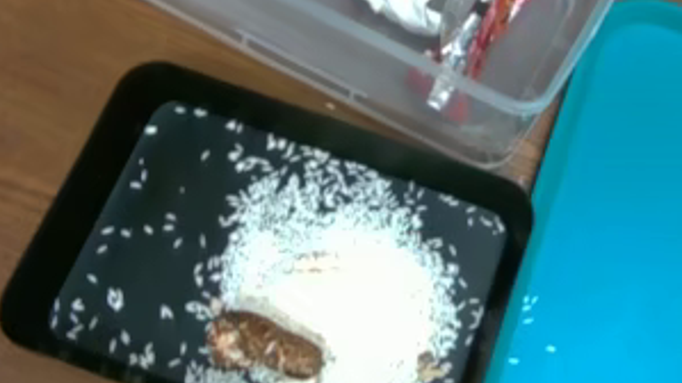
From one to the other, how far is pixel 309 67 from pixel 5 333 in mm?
241

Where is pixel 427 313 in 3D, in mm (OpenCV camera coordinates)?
(54, 75, 452)

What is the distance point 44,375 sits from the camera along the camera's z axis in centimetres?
45.9

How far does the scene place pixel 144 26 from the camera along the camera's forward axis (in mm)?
529

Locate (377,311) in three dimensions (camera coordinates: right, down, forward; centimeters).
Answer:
(2.4, 7.3, 45.4)

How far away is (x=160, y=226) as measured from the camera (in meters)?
0.480

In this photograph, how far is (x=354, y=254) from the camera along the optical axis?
466 millimetres

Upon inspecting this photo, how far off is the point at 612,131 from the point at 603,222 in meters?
0.066

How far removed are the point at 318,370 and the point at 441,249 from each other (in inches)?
4.10

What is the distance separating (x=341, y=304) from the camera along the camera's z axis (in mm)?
457

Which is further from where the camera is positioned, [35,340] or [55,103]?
[55,103]

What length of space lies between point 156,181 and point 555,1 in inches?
11.76

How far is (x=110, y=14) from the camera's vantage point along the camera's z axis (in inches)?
20.97

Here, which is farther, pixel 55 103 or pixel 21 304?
pixel 55 103

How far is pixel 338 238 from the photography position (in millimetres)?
470

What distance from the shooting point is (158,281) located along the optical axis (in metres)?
0.469

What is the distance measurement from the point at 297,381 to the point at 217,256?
0.092 m

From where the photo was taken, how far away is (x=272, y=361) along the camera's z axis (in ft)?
1.449

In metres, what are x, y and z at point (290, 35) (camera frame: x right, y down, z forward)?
(-0.030, -0.101, 0.492)

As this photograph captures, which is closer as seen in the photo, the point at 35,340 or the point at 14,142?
the point at 35,340

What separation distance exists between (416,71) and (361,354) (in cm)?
17.5
